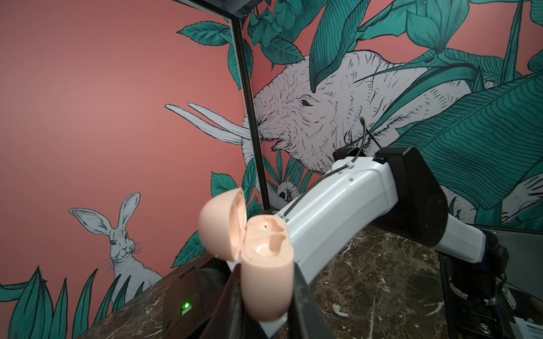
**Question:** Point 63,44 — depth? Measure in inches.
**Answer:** About 19.2in from the camera.

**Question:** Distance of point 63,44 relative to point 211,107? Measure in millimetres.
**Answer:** Straight line: 471mm.

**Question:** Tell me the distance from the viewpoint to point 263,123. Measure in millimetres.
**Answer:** Roughly 1015mm from the viewpoint.

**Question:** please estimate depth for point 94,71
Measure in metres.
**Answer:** That's 0.538m.

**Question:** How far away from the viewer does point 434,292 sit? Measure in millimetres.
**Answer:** I'd estimate 436mm.

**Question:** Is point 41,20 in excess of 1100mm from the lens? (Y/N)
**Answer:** N

